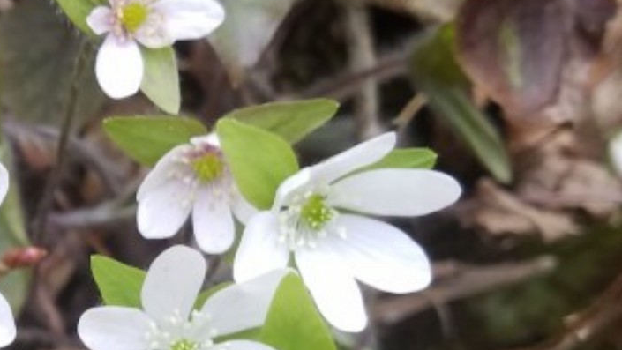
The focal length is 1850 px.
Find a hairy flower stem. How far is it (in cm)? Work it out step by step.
Position in the image: (62, 141)
Endpoints: (39, 245), (88, 37)
Size in the image = √((88 - 39)² + (245 - 37)²) = 214 px
Physical size ≈ 2.1 cm
Distance = focal length × physical size / size in the image = 1850 × 2.1 / 214 = 18.2 cm
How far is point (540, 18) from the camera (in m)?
0.196
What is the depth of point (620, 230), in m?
0.255
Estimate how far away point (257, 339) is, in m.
0.159
